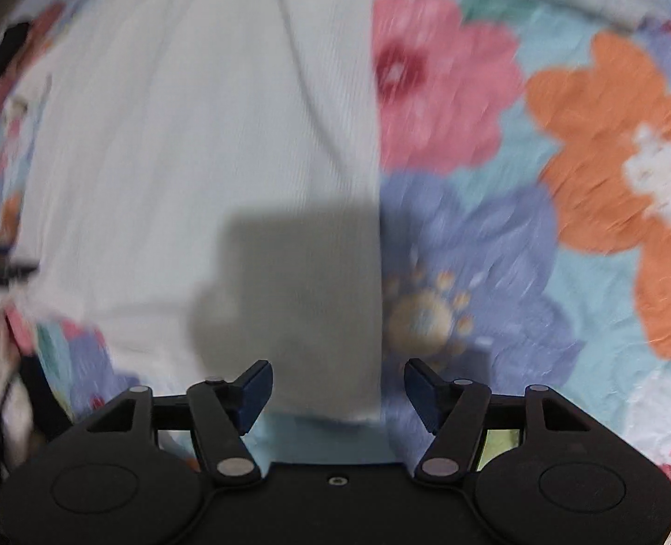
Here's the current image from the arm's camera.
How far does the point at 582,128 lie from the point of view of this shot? 14.5 cm.
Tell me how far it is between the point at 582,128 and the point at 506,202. 6.9 cm.
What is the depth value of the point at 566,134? 14.8 cm.
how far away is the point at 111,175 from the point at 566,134 34.1 cm.
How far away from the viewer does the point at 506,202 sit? 15.8 cm.
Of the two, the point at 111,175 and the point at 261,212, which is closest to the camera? The point at 261,212.
